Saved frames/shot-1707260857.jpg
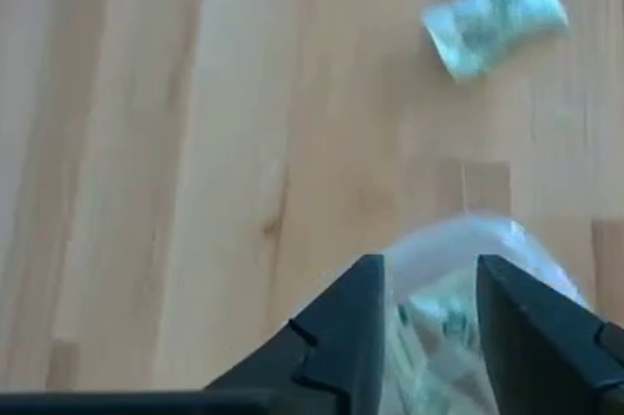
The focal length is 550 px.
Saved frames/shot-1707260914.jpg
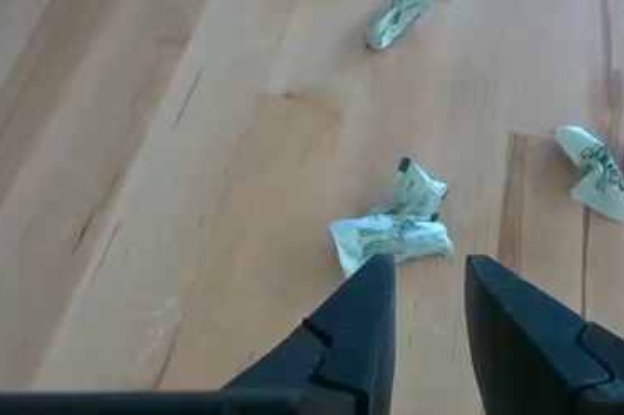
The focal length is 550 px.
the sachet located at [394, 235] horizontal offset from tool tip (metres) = 0.009 to the left
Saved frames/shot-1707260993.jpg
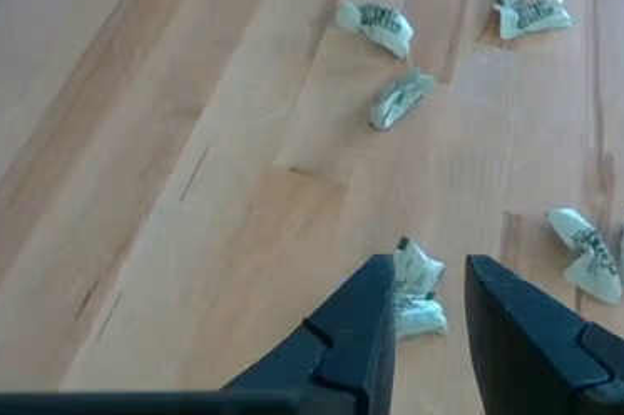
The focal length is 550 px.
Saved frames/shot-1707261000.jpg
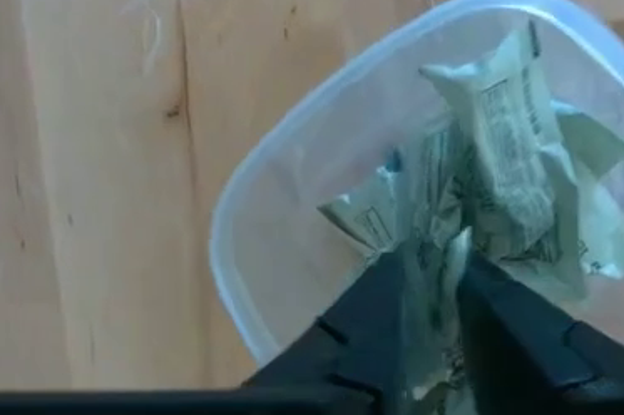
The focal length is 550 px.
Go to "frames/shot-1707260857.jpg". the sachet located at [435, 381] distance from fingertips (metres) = 0.092
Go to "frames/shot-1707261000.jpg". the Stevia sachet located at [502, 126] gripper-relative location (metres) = 0.010 to the right, 0.032 up, 0.001 forward
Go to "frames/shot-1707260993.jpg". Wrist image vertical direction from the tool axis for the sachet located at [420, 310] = down
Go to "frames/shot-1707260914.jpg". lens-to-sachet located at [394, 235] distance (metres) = 0.241
